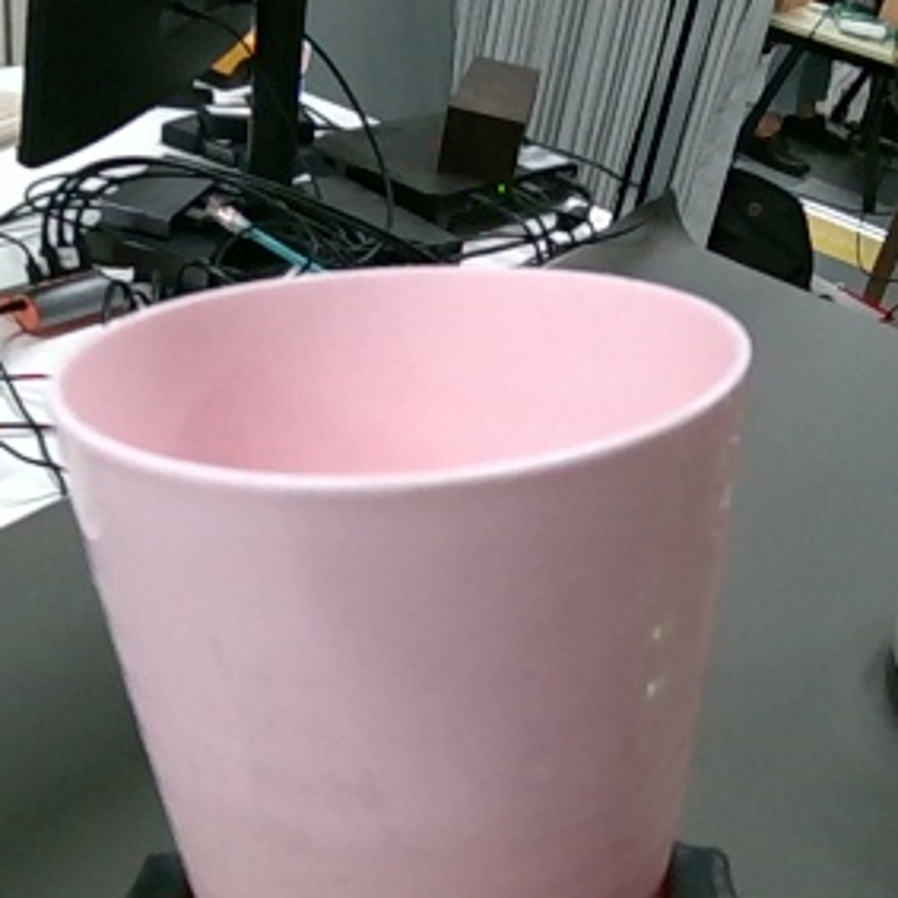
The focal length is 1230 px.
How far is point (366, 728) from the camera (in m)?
0.104
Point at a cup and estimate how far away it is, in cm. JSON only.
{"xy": [401, 515], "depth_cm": 9.3}
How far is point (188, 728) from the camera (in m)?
0.112
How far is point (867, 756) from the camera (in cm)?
71.1
